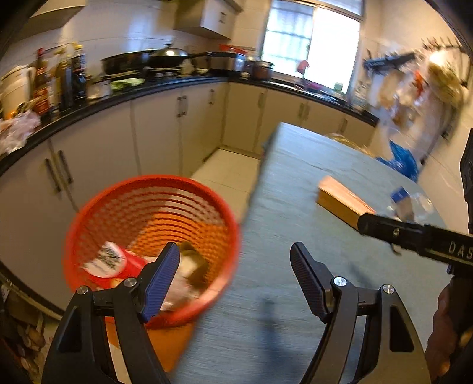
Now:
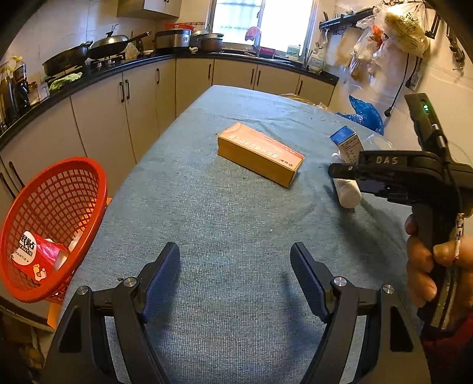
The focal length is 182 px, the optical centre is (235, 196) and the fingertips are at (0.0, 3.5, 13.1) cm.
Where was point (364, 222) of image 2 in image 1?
[403, 266]
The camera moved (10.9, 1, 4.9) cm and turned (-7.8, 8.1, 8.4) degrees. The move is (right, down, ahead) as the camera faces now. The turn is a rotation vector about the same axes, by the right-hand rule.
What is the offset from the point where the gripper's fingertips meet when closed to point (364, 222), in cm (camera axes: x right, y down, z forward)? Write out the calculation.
Same point in image 1: (403, 266)
Lens distortion: too large to triangulate
Estimated depth ≈ 18.3 cm
Right of the camera ≈ 16.2 cm
Down from the camera ≈ 3.3 cm
From the fingertips = (right, down, depth) - fingertips = (16.2, 3.3, 18.3) - (0.0, 3.5, 13.1) = (16.2, -0.2, 5.2) cm
Would the fingertips close on that exact spot? no
